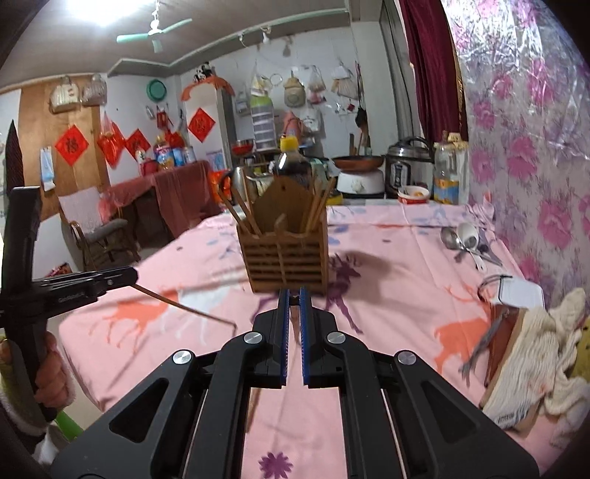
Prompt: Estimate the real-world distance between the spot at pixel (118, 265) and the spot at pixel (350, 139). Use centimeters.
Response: About 284.1 centimeters, straight-line.

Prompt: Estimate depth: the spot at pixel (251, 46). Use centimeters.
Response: Its depth is about 209.0 centimeters.

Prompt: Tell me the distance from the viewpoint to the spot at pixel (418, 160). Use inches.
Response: The depth is 32.8 inches.

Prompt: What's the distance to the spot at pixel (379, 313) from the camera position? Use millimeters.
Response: It's 313 millimeters away.

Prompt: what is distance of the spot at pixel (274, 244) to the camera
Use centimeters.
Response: The depth is 37.2 centimeters.

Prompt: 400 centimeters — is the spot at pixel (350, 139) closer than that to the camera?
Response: Yes.

